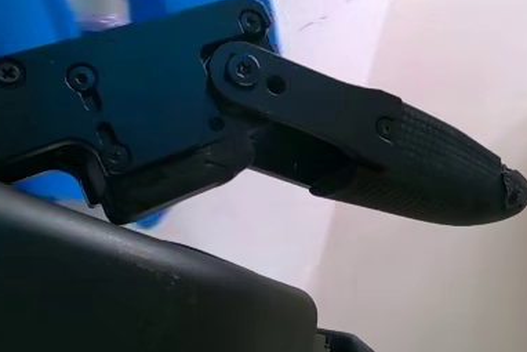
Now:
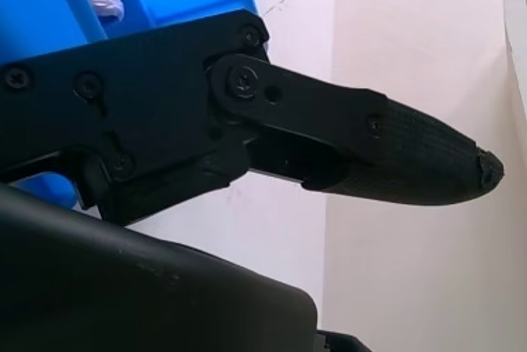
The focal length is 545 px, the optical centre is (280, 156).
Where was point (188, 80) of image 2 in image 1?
moved
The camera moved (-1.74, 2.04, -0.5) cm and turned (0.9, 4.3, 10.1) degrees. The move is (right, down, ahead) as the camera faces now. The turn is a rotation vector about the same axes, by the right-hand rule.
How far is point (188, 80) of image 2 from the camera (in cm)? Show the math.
Match in image 1: it moved, so can't triangulate
Estimated depth ≈ 8.3 cm
